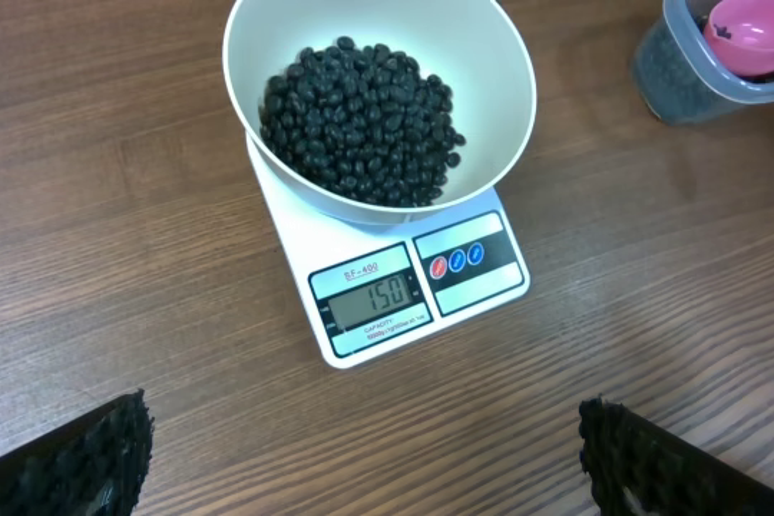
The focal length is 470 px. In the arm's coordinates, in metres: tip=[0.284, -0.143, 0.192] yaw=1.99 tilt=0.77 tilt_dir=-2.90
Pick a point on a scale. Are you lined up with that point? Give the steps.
Scale: pixel (404, 287)
Spot straight below the gripper: (318, 409)
Error right in the image: about 0.051 m
Error up in the image: about 0.075 m
Image right, in the arm's axes = (cos(yaw), sin(yaw)) = (cos(1.99), sin(1.99)) = (-0.407, 0.913)
Image up, in the arm's axes = (-sin(yaw), cos(yaw)) = (-0.913, -0.407)
Move = error right * image right + error up * image up = 0.051 * (-0.407, 0.913) + 0.075 * (-0.913, -0.407) = (-0.089, 0.016) m
Goal = tip + move = (0.284, -0.143) + (-0.089, 0.016) = (0.195, -0.127) m
Length of the move = sqrt((-0.089)^2 + 0.016^2) = 0.090 m
Lined up (within 0.02 m)? 0.090 >= 0.02, so no
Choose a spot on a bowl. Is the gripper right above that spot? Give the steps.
Bowl: pixel (503, 88)
Spot straight below the gripper: (318, 409)
Error right in the image: about 0.098 m
Error up in the image: about 0.186 m
Image right, in the arm's axes = (cos(yaw), sin(yaw)) = (cos(1.99), sin(1.99)) = (-0.407, 0.913)
Image up, in the arm's axes = (-sin(yaw), cos(yaw)) = (-0.913, -0.407)
Move = error right * image right + error up * image up = 0.098 * (-0.407, 0.913) + 0.186 * (-0.913, -0.407) = (-0.210, 0.014) m
Goal = tip + move = (0.284, -0.143) + (-0.210, 0.014) = (0.074, -0.129) m
Length of the move = sqrt((-0.210)^2 + 0.014^2) = 0.210 m
Lined up (within 0.02 m)? 0.210 >= 0.02, so no
